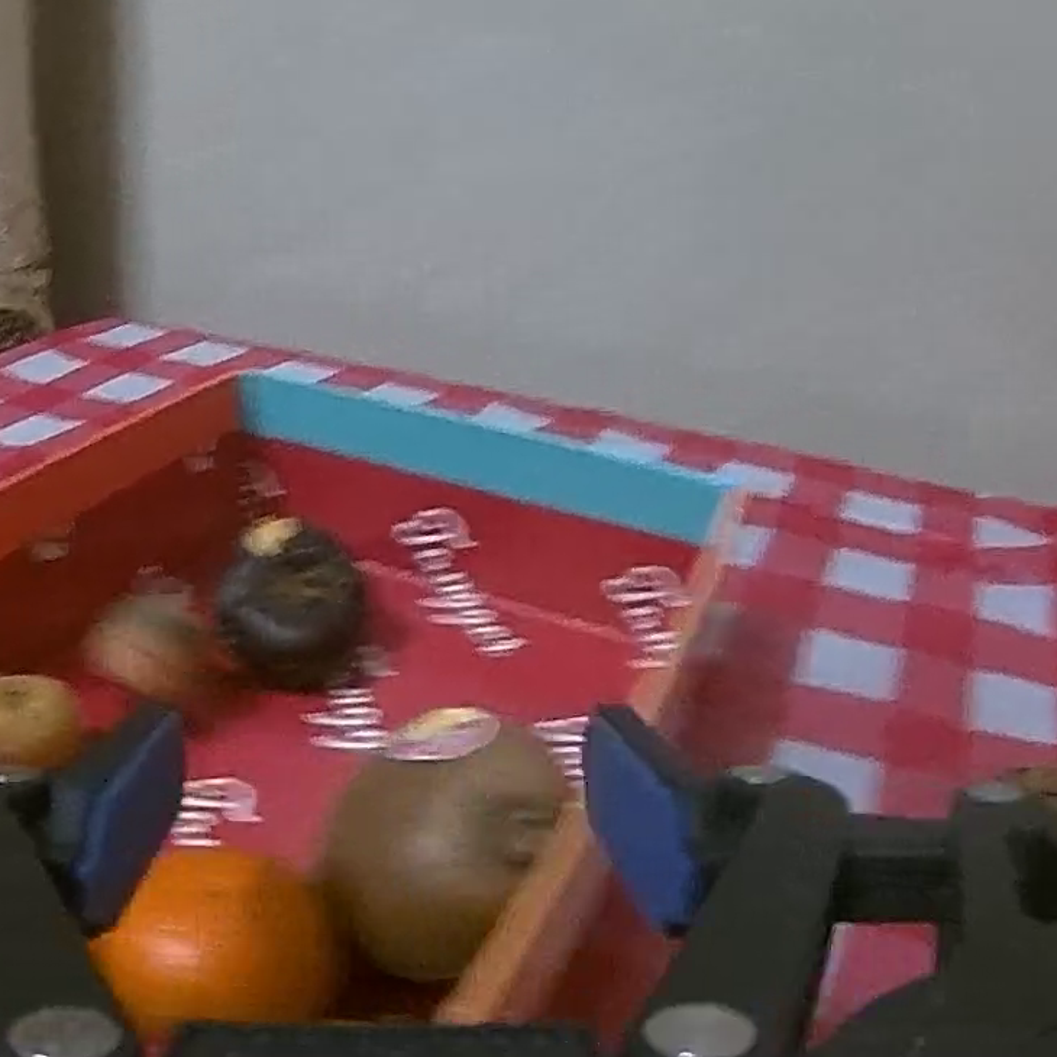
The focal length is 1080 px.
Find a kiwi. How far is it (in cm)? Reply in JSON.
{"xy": [442, 820], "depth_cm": 17.9}
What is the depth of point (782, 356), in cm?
49.3
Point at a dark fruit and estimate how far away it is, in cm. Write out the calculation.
Location: (288, 604)
Opposite edges: (259, 682), (326, 533)
Span in pixels = sqrt((326 - 259)**2 + (682 - 533)**2) = 163 px
Actual span ~ 4.6 cm
Distance = focal length * actual span / span in pixels = 1080 * 4.6 / 163 = 30.5 cm
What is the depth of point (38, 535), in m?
0.282
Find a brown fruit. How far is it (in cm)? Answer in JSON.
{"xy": [16, 716], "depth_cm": 23.7}
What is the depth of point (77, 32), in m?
0.625
